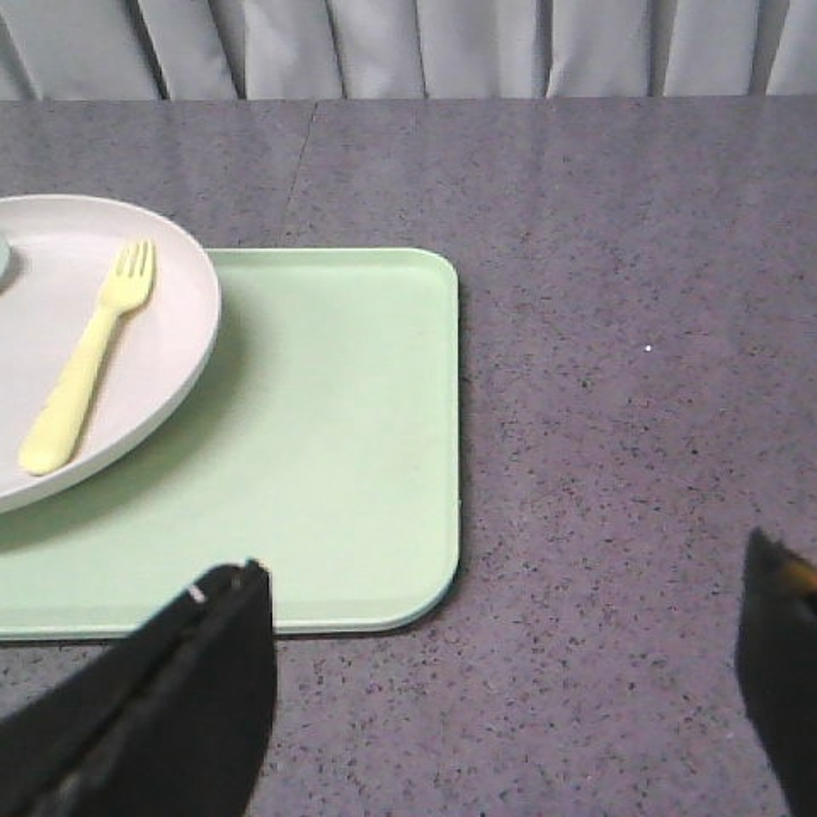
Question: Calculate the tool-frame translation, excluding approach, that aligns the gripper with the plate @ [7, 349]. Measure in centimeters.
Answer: left: 26.8 cm, down: 7.2 cm

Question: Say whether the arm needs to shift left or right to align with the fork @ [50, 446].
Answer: left

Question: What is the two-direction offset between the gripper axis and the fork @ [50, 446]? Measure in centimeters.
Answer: left: 21.4 cm, down: 9.8 cm

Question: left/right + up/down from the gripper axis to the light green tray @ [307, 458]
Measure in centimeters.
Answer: left: 9.1 cm, down: 10.4 cm

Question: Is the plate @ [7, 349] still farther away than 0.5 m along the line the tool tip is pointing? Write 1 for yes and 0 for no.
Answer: 0

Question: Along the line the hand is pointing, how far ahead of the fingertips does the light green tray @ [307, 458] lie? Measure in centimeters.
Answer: roughly 27.1 cm

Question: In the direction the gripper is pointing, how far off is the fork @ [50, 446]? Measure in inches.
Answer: roughly 10.7 in

